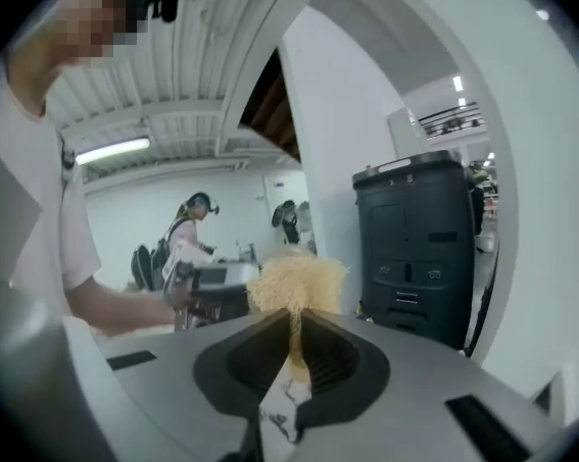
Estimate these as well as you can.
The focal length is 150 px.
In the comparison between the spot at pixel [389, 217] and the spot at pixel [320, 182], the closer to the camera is the spot at pixel [389, 217].
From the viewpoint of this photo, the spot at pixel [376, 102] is 1.236 metres away.
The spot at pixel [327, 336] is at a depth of 0.078 metres.
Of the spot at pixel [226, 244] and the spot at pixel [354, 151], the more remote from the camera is the spot at pixel [226, 244].
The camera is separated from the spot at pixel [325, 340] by 0.079 metres.
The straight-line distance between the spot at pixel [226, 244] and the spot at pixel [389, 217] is 3.065 metres.
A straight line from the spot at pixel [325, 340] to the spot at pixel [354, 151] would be 1.199 metres long.
